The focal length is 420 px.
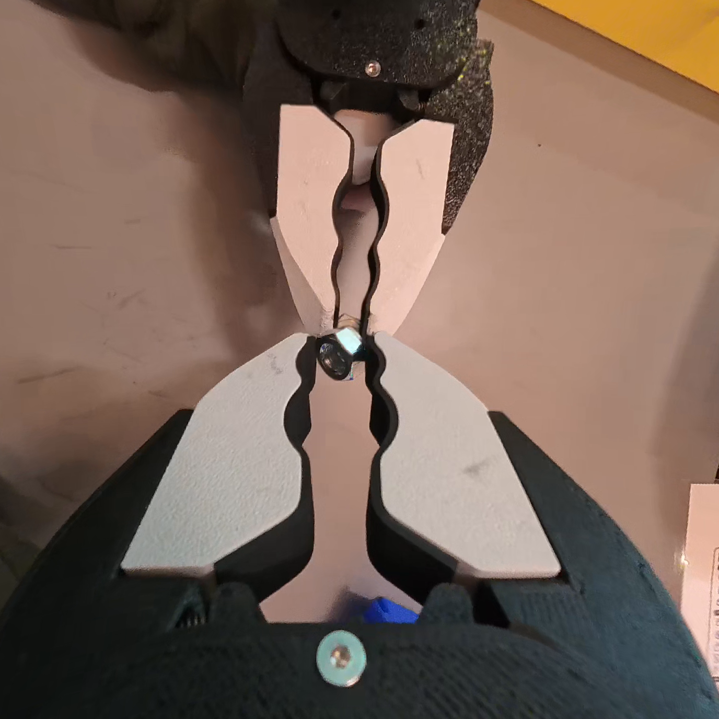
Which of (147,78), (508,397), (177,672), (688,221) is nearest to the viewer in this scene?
(177,672)

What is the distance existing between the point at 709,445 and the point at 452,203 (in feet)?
1.094

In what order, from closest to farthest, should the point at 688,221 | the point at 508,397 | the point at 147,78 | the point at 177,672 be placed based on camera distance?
the point at 177,672 < the point at 147,78 < the point at 508,397 < the point at 688,221

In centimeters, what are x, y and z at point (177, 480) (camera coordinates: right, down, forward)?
(-3.4, 2.2, 7.6)

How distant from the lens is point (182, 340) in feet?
0.836

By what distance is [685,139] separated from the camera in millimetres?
333

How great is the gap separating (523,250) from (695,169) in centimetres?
15.8

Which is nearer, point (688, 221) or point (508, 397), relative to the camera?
point (508, 397)

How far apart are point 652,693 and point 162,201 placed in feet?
0.935

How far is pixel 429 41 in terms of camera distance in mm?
154

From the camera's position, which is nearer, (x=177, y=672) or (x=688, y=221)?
(x=177, y=672)

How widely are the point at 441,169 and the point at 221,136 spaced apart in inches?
6.53

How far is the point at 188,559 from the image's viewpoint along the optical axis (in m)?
0.063

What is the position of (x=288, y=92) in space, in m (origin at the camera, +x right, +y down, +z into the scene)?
(-0.027, -0.098, 0.154)

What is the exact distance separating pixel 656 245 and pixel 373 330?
0.945 ft

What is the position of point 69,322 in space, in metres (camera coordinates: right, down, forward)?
(-0.171, -0.022, 0.240)

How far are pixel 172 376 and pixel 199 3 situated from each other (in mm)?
194

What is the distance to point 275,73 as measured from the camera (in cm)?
15.3

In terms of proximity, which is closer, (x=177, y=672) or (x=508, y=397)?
(x=177, y=672)

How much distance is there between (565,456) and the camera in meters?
0.320

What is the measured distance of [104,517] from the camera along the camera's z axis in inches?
2.69

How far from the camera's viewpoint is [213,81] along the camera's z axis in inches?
9.78

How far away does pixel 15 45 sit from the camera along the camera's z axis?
0.229 m
